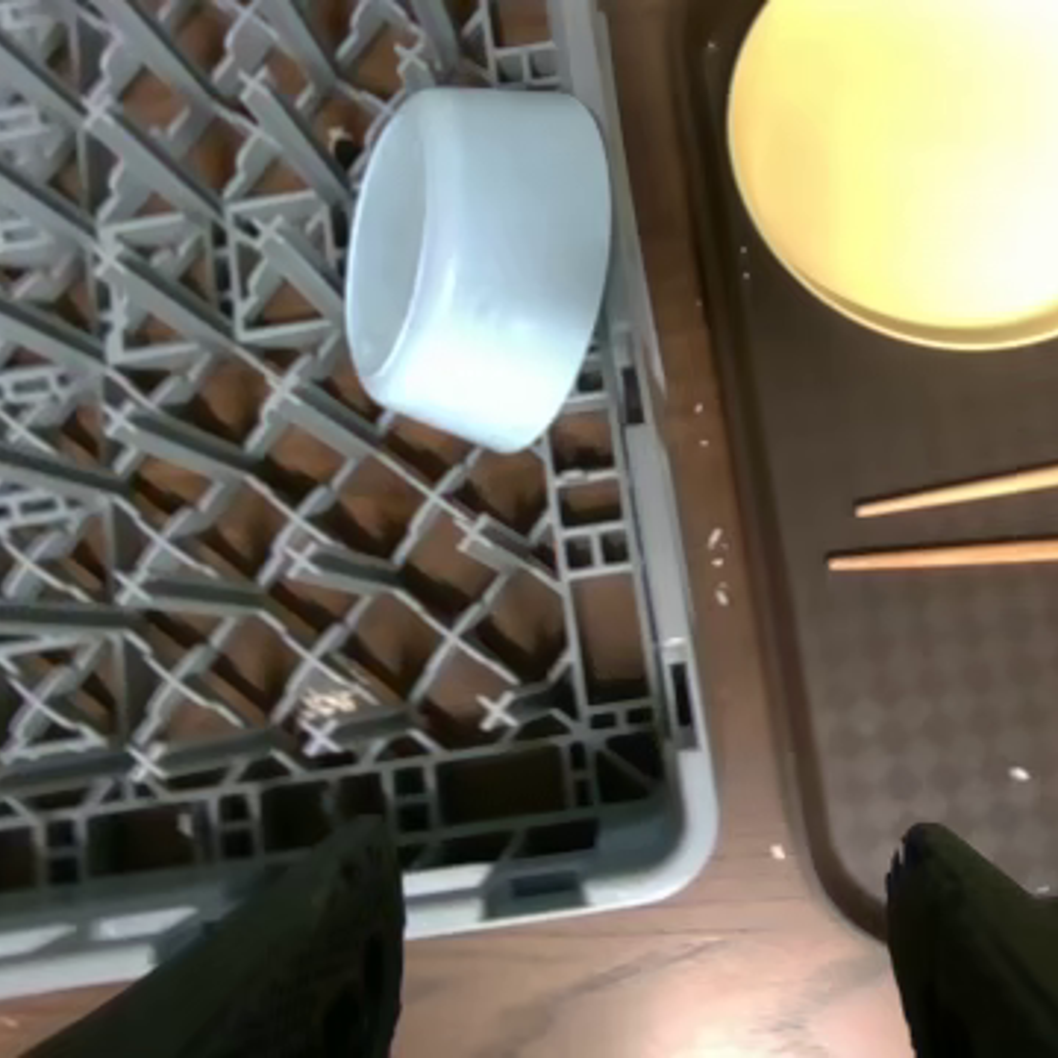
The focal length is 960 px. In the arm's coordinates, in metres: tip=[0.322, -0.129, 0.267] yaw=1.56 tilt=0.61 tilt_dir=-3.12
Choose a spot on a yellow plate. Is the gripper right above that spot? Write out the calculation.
Yellow plate: pixel (971, 133)
Going straight down, the gripper lands at: (657, 742)
Offset right in the picture: about 0.125 m
Offset up in the picture: about 0.238 m
Picture right, in the arm's axes = (cos(yaw), sin(yaw)) = (cos(1.56), sin(1.56)) = (0.011, 1.000)
Picture up, in the arm's axes = (-sin(yaw), cos(yaw)) = (-1.000, 0.011)
Move = offset right * picture right + offset up * picture up = 0.125 * (0.011, 1.000) + 0.238 * (-1.000, 0.011) = (-0.237, 0.128) m
Goal = tip + move = (0.322, -0.129) + (-0.237, 0.128) = (0.085, -0.001) m
Distance to move = sqrt((-0.237)^2 + 0.128^2) = 0.269 m
Lined up (within 0.02 m)? 0.269 >= 0.02, so no
